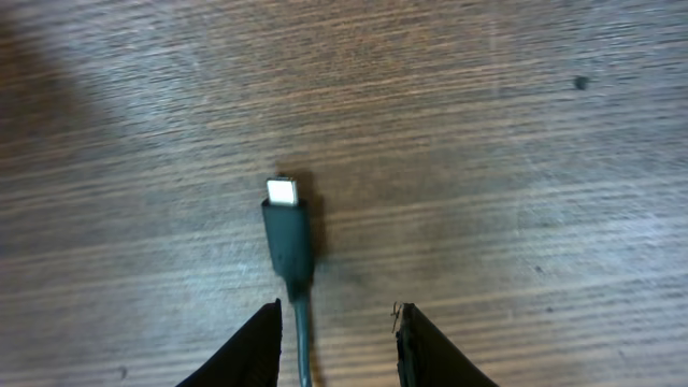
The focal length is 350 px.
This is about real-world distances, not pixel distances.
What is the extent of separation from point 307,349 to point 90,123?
0.302ft

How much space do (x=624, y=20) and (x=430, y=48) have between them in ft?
0.14

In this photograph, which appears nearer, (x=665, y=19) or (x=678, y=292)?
(x=665, y=19)

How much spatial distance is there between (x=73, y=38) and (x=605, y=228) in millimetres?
145

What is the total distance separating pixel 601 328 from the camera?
0.11 m

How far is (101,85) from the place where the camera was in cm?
8.4

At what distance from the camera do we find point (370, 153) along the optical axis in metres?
0.09

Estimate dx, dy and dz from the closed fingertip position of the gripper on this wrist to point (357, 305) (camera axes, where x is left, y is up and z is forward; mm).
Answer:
(-5, -1, 15)

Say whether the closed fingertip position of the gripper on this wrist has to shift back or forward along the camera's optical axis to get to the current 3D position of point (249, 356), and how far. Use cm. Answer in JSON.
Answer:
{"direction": "back", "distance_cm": 3.0}

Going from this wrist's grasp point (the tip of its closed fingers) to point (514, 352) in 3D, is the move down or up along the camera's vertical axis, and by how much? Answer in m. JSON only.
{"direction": "down", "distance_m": 0.019}

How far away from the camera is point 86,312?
113 mm

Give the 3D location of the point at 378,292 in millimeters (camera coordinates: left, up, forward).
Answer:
(-12, -31, 108)

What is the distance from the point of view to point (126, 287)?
10.9 cm

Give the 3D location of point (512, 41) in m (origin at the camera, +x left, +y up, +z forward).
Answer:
(-0.039, 0.034, 0.078)

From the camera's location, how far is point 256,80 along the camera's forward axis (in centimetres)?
8.3

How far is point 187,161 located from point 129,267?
42 millimetres

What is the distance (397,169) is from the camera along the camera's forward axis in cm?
9.1

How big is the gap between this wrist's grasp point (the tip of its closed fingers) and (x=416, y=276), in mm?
27

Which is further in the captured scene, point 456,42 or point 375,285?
point 375,285

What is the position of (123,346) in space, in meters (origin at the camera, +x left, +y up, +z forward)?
(0.075, -0.053, 0.119)

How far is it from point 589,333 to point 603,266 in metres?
0.03

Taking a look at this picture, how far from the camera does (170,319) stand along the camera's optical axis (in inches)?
4.48

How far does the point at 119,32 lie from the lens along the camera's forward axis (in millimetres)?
79

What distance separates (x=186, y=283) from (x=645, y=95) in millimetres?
134
